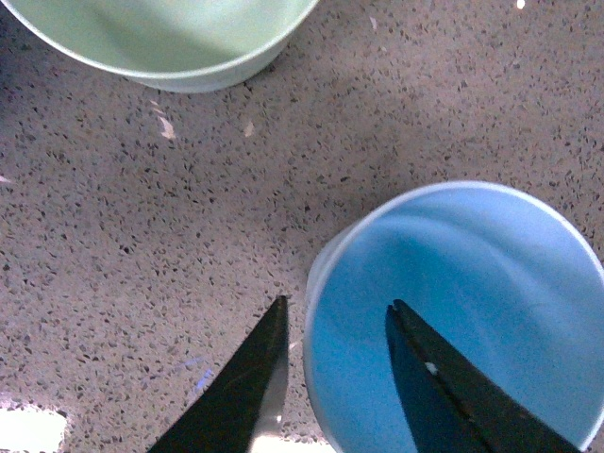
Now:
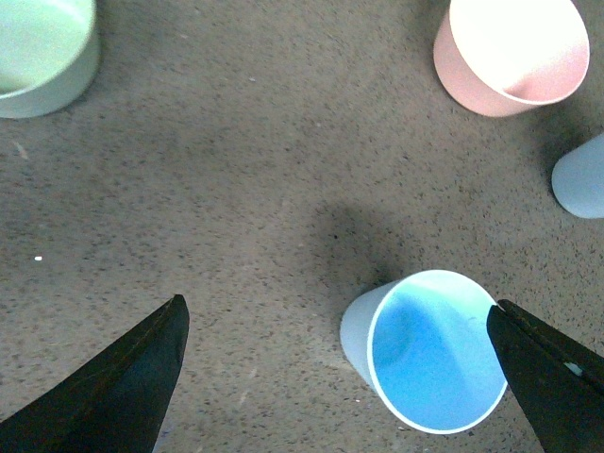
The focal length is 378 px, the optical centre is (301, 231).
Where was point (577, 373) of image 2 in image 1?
on the gripper
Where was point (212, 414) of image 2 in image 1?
out of view
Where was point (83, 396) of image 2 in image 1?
on the gripper
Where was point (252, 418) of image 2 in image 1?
out of view
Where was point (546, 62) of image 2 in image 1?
out of view
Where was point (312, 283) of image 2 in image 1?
hidden
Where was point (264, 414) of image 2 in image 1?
out of view
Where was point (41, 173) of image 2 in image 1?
[205, 181]
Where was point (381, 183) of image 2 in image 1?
out of view
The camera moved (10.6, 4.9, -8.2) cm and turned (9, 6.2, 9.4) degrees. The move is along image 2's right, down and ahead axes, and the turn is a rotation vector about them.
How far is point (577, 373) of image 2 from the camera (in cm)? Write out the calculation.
In image 1: it moves with the camera, so can't triangulate
Depth by eye: about 7.2 cm
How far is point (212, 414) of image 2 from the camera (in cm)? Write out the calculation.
In image 1: out of view, so can't triangulate
Depth by eye: about 22.5 cm
